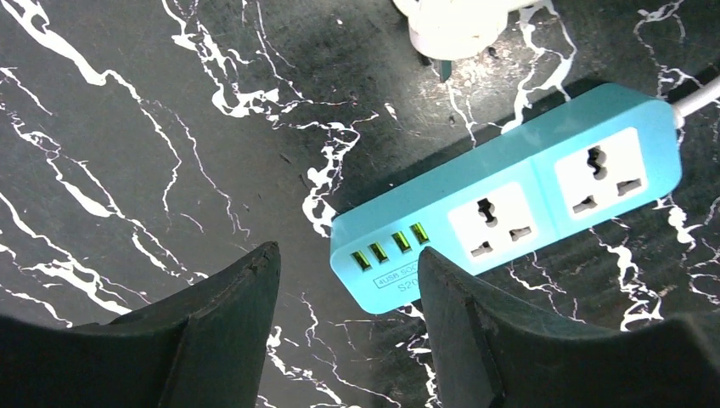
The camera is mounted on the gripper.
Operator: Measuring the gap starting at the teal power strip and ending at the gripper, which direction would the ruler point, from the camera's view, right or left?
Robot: Left.
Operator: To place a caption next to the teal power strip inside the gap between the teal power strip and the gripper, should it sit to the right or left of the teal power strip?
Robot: Left.
